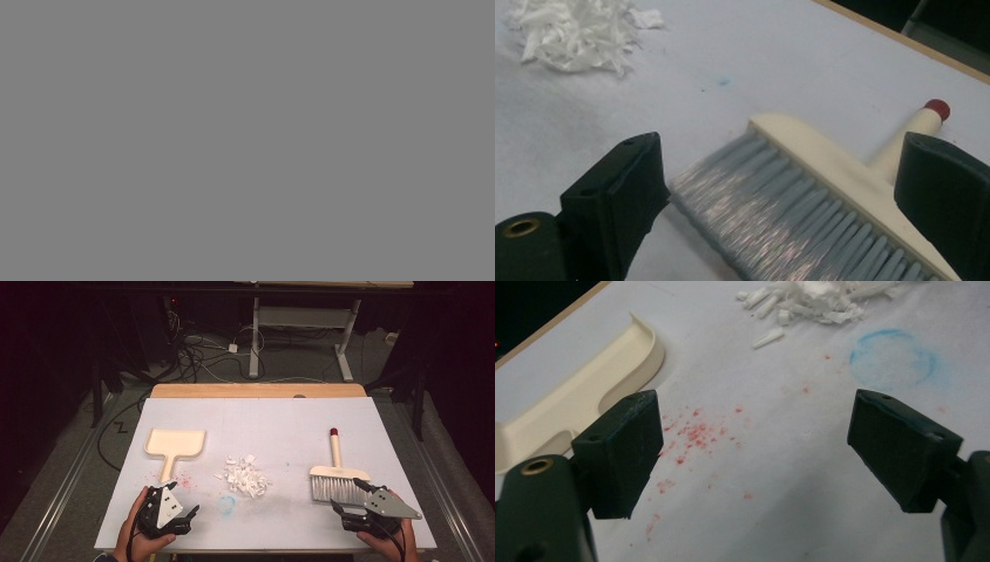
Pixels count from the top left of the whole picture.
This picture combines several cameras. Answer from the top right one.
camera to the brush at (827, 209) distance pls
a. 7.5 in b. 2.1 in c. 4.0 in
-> a.
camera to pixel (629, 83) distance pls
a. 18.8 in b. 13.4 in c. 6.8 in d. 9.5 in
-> d.
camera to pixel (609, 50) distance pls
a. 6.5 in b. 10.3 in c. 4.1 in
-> b.
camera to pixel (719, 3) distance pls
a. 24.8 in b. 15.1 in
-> b.
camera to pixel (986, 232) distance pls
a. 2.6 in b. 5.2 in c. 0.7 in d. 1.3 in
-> a.
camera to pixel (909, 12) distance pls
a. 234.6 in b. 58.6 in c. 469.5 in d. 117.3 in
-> b.
